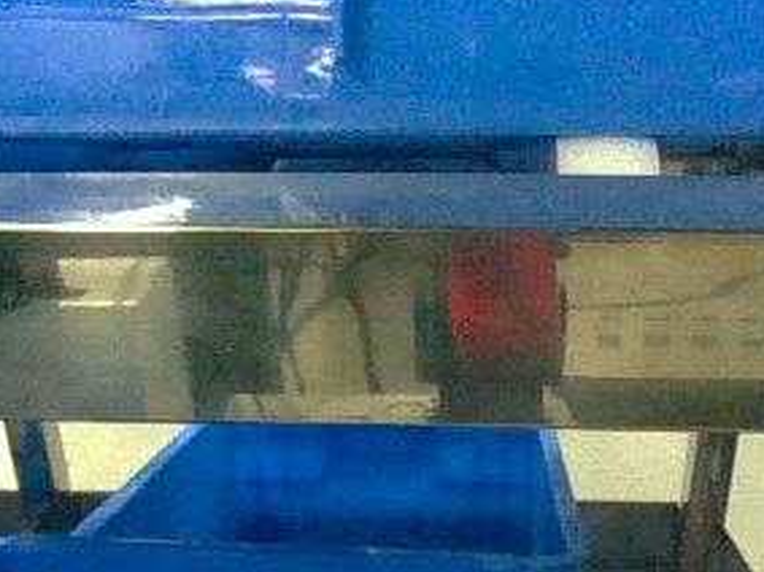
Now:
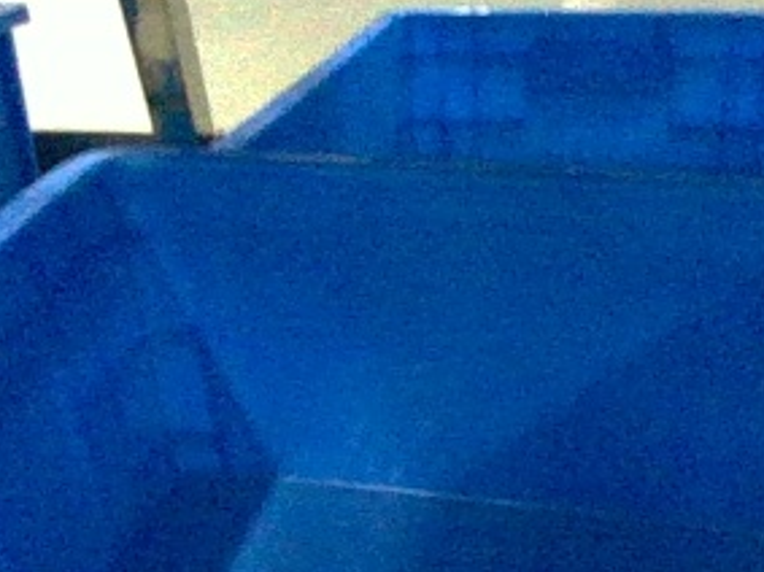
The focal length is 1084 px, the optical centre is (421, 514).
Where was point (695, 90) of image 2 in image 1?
[453, 457]
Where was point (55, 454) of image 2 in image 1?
out of view
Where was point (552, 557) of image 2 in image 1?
out of view
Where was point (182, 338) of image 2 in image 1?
out of view
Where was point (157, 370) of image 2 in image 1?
out of view
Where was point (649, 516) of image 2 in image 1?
out of view
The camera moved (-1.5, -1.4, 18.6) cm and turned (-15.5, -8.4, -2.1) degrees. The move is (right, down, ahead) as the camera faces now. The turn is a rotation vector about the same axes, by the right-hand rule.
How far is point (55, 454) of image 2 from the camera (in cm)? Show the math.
In image 1: out of view, so can't triangulate
Depth by eye ≈ 42.5 cm
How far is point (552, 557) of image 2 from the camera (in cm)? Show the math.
In image 1: out of view, so can't triangulate
Depth by eye ≈ 48.5 cm
